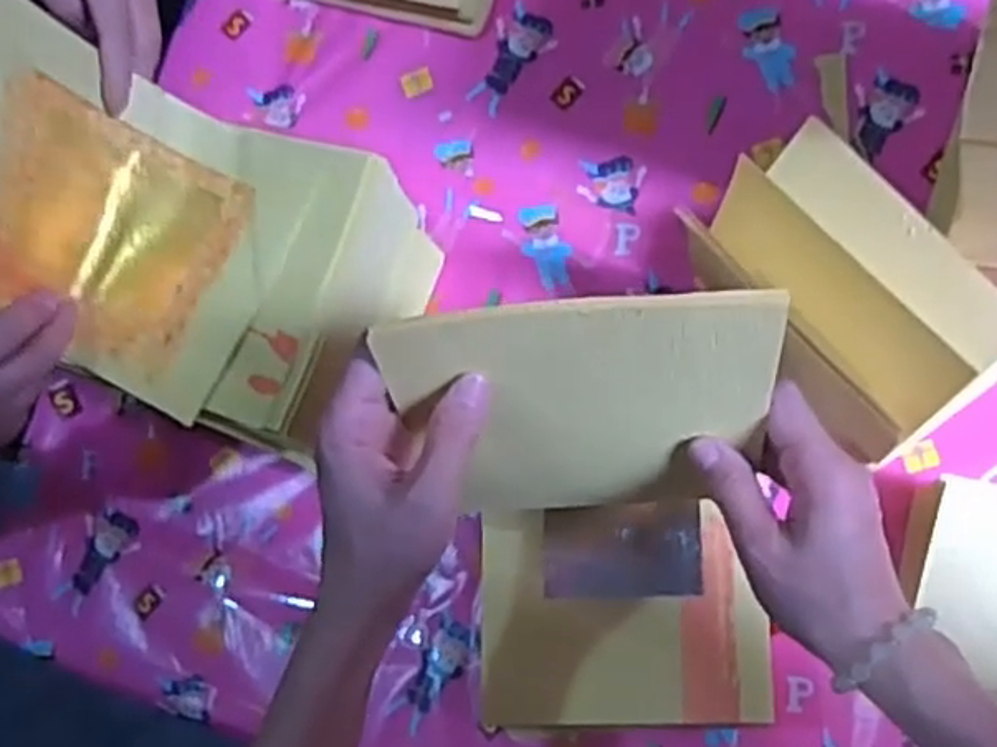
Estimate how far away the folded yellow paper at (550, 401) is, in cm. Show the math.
Edges: (368, 351), (789, 310)
Actual size ≈ 18.6 cm
Size in the image = sqrt((789 - 368)^2 + (351 - 310)^2) = 423 px
Focal length ≈ 1030 px
Depth = focal length * actual size / size in the image = 1030 * 18.6 / 423 = 45.3 cm
